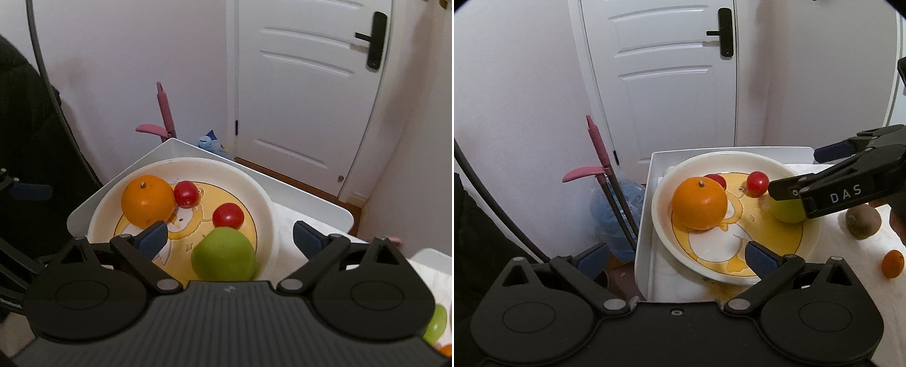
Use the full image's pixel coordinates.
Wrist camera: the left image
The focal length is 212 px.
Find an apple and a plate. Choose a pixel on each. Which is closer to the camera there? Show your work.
Apple: at (222, 254), depth ≈ 14.8 cm
Plate: at (262, 198), depth ≈ 22.4 cm
Comparison: 14.8 < 22.4
Closer: apple
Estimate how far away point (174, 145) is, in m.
0.30
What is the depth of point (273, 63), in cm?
95.9
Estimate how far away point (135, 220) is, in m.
0.20
